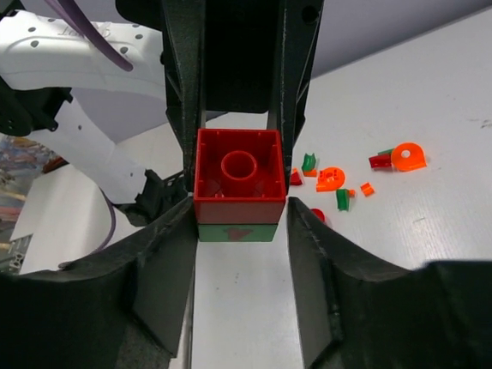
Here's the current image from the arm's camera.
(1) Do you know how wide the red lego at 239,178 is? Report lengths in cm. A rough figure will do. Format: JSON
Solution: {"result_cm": 3}
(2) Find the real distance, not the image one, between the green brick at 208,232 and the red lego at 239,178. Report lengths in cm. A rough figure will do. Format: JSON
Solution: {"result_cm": 3}
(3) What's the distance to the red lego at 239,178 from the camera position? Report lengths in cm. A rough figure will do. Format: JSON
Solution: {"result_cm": 13}
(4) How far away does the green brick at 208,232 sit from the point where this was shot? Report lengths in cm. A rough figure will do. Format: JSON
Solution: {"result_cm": 14}
